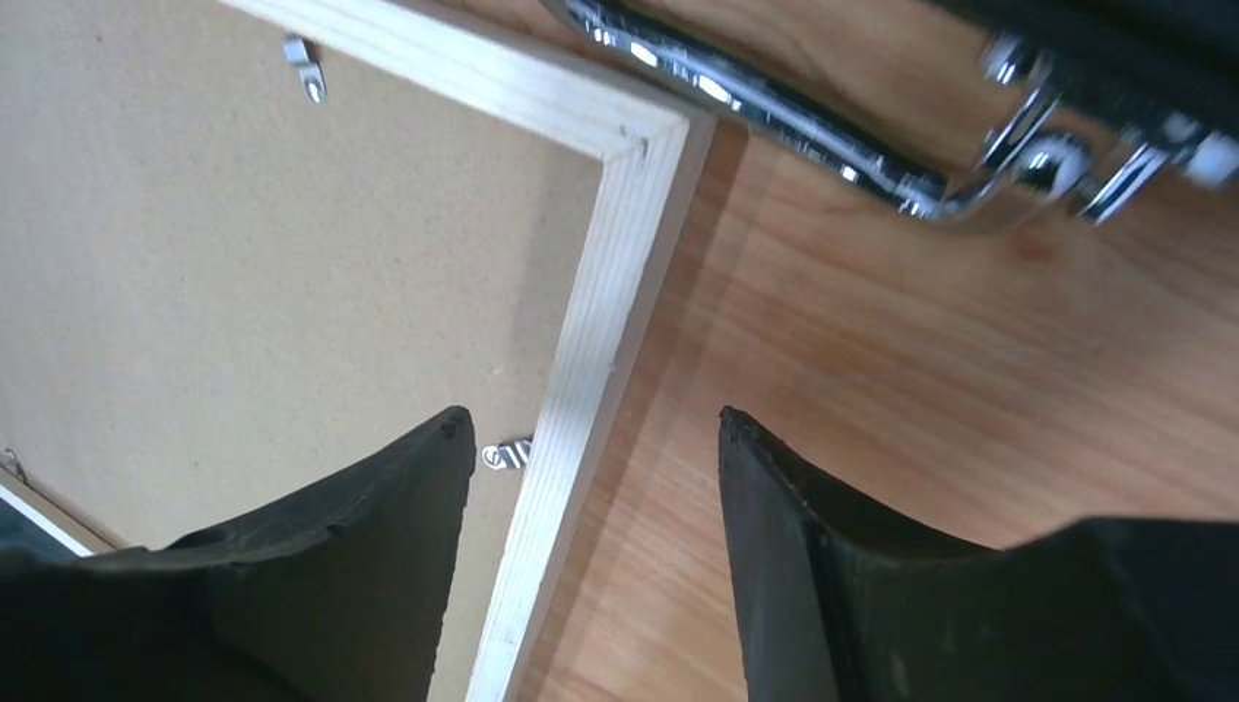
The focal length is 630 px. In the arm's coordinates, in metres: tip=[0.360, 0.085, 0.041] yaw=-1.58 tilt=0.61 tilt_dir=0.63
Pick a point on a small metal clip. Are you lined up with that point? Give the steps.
Small metal clip: at (307, 66)
Where the gripper would land if it went straight down: (605, 404)
Error right in the image ~ -0.089 m
Error up in the image ~ 0.080 m
Image right, in the arm's axes = (cos(yaw), sin(yaw)) = (cos(-1.58), sin(-1.58)) = (-0.009, -1.000)
Image up, in the arm's axes = (-sin(yaw), cos(yaw)) = (1.000, -0.009)
Move = error right * image right + error up * image up = -0.089 * (-0.009, -1.000) + 0.080 * (1.000, -0.009) = (0.081, 0.088) m
Goal = tip + move = (0.360, 0.085) + (0.081, 0.088) = (0.441, 0.173) m
Length of the move = sqrt(0.081**2 + 0.088**2) = 0.120 m
Lined up (within 0.02 m)? 0.120 >= 0.02, so no
